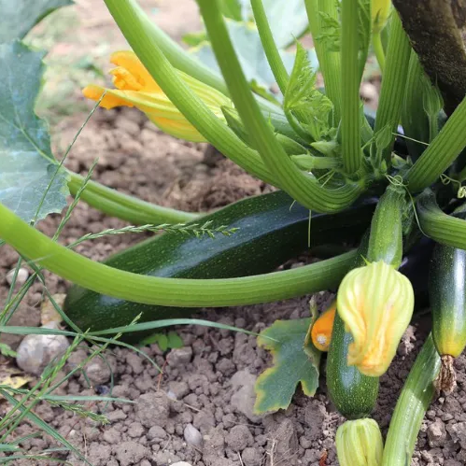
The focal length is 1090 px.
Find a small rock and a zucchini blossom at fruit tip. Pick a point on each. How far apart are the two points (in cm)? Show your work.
Small rock: pixel (40, 350), depth ≈ 93.9 cm
Zucchini blossom at fruit tip: pixel (153, 95), depth ≈ 90.0 cm
Offset in the image plane ≈ 23.7 cm
Depth offset = 93.9 − 90.0 = 3.9 cm
Distance = √(offset in the image plane² + depth offset²) = √(23.7² + 3.9²) = 24.0 cm
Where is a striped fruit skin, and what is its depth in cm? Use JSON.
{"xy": [451, 298], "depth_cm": 82.0}
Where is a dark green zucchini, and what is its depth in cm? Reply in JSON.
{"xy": [218, 253], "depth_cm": 93.0}
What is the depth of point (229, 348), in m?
0.946
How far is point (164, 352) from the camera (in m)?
0.954
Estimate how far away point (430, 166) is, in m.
0.818
